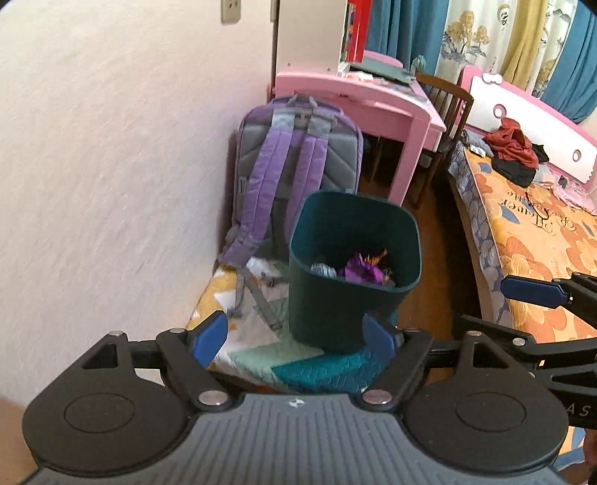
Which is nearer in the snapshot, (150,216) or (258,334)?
(150,216)

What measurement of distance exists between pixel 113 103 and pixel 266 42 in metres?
0.576

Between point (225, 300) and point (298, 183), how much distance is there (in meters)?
0.337

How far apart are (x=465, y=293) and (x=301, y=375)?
40.65 inches

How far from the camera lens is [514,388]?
51mm

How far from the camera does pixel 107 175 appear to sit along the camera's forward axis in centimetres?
30.6

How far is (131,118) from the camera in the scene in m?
0.316

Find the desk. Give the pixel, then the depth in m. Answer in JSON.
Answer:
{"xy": [373, 100], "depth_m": 0.722}

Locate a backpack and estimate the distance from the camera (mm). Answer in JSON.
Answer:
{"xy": [294, 160], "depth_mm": 615}

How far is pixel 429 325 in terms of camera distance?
107.6cm

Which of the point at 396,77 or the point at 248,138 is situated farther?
the point at 396,77

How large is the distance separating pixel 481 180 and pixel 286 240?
45.61 inches

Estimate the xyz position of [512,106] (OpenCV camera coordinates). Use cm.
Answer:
(151.0, -98.8, 129.6)

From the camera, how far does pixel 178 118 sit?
42.5cm

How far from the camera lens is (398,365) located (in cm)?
7.2

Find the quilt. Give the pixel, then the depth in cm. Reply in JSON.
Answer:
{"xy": [261, 347], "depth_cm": 60.8}

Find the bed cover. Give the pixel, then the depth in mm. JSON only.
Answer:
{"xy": [529, 254], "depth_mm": 850}

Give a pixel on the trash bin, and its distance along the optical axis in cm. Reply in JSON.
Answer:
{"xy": [350, 298], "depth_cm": 42.9}

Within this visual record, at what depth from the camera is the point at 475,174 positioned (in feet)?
4.084

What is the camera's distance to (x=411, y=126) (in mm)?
741

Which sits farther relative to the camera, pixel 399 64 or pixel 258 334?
pixel 399 64

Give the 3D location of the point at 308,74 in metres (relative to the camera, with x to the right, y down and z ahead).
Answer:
(0.043, -0.529, 0.726)

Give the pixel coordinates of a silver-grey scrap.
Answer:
[322, 269]
